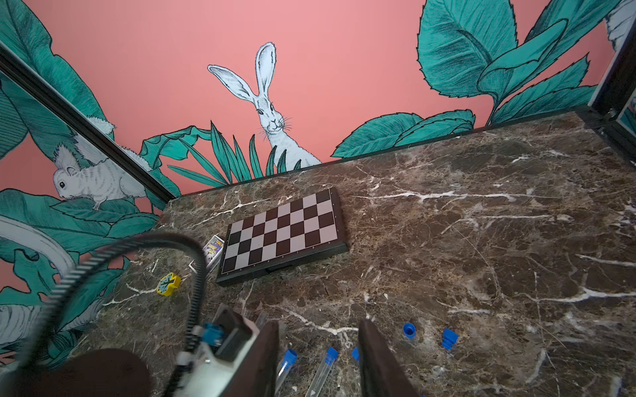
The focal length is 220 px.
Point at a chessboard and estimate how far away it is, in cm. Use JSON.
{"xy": [292, 235], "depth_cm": 45.8}
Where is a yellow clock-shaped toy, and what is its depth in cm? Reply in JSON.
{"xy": [169, 284], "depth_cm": 52.6}
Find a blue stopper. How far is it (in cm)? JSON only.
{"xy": [409, 330], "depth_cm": 30.4}
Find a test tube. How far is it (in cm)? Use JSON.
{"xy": [332, 353], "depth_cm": 31.8}
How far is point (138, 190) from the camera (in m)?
0.766
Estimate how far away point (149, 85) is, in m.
0.548
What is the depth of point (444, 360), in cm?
28.0
